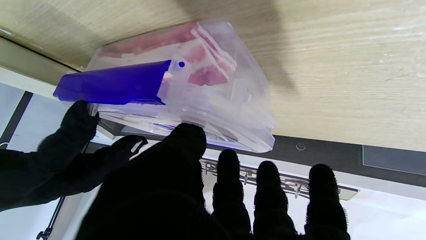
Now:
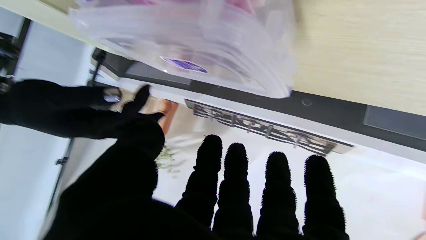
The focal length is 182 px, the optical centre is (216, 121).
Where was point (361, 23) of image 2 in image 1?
[327, 77]
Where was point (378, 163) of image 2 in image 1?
[389, 206]
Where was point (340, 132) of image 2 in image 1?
[341, 176]
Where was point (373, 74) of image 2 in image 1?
[355, 118]
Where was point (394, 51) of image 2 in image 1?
[367, 98]
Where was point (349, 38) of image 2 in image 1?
[322, 89]
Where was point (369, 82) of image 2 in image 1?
[353, 125]
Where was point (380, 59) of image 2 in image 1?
[356, 105]
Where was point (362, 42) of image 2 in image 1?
[335, 92]
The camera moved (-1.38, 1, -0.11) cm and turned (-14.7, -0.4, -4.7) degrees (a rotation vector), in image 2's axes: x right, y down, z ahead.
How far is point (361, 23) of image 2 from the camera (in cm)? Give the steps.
Match in image 1: (327, 77)
Lens distortion: small
Corrected for the turn = (327, 77) rotated by (14.7, 0.4, 4.7) degrees = (345, 34)
Disparity in x = 345 − 361 = -16 px
Pixels from centre = 345 − 216 = 129 px
Depth = (focal length × move right − pixels from centre × move ahead) ÷ disparity = (182 × (-1.38) − 129 × (-0.11)) ÷ (-16) = (-251.16 − (-14.19)) ÷ (-16) = -236.97 ÷ (-16) = 14.8 cm
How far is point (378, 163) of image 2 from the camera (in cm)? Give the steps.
Match in image 1: (389, 206)
Lens distortion: small
Corrected for the turn = (389, 206) rotated by (14.7, 0.4, 4.7) degrees = (371, 167)
Disparity in x = 371 − 378 = -7 px, too small to triangulate
Depth ≈ 37.1 cm
